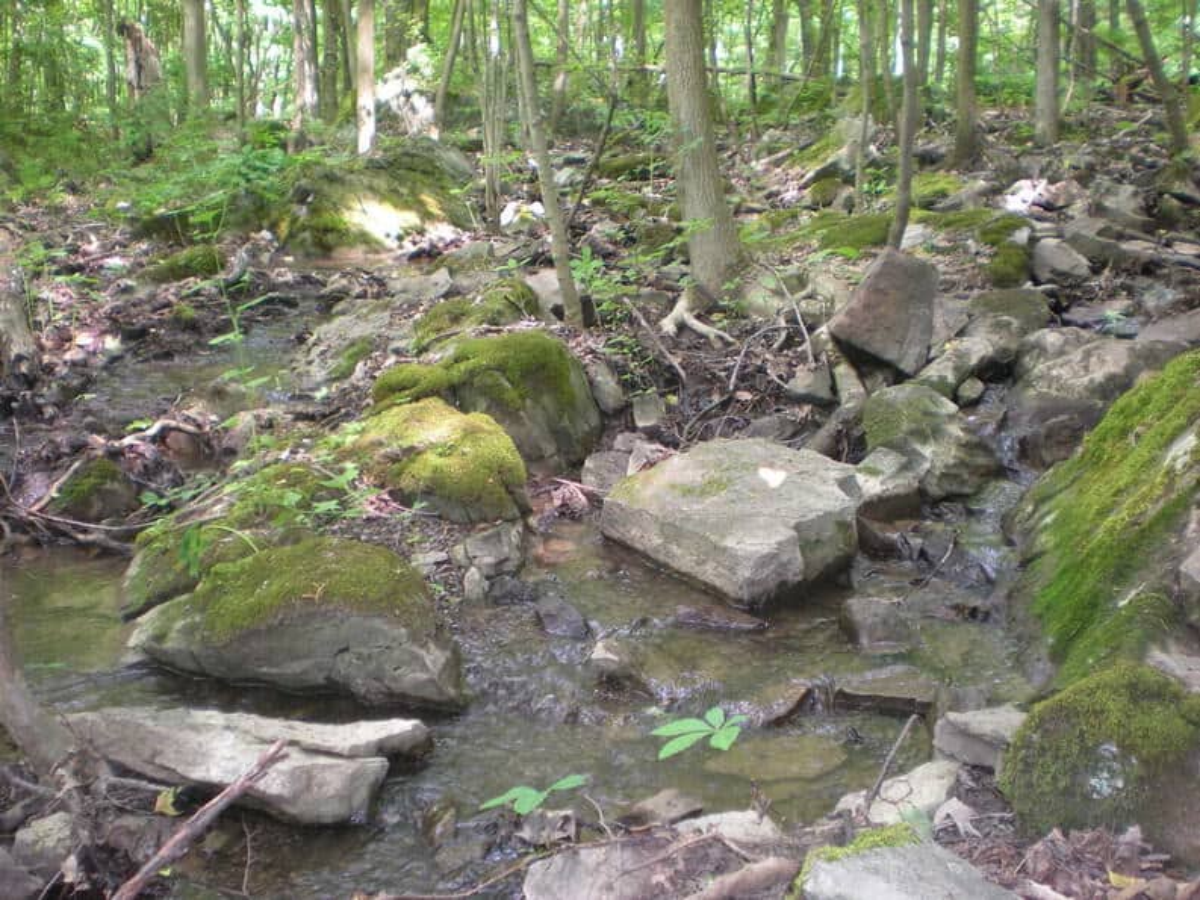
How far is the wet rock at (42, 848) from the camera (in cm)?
297.9
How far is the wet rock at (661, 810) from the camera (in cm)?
343.0
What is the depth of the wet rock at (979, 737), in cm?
340.0
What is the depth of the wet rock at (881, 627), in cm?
484.0
